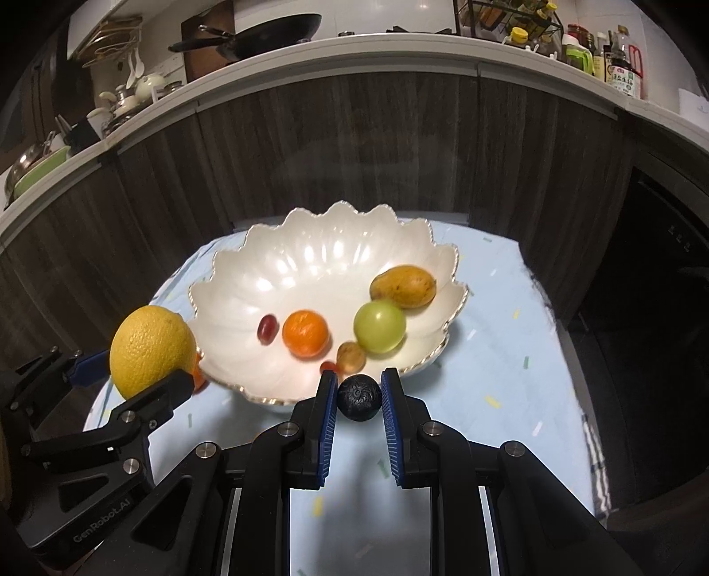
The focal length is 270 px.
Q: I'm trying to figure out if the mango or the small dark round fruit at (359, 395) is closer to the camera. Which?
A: The small dark round fruit.
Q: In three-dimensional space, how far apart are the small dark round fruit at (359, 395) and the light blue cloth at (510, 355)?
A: 19.7 centimeters.
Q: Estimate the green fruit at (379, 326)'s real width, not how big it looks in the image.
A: 4.8 centimeters.
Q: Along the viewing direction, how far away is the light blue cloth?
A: 23.9 centimeters.
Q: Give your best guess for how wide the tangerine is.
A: 4.6 centimeters.
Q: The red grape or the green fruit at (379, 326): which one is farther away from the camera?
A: The red grape.
